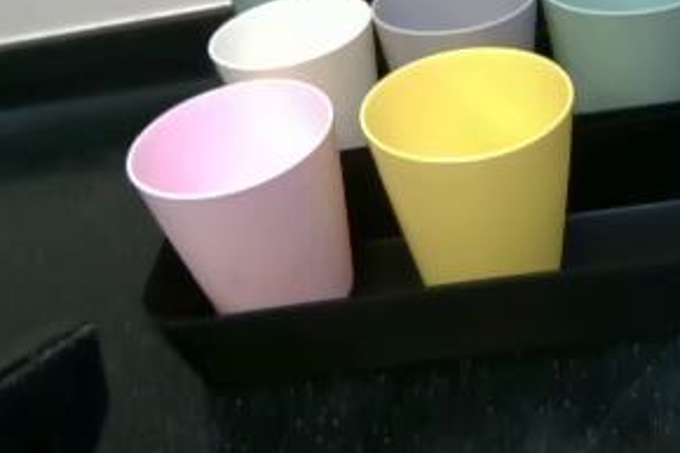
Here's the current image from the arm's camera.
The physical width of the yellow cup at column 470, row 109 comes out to 6.2 cm.
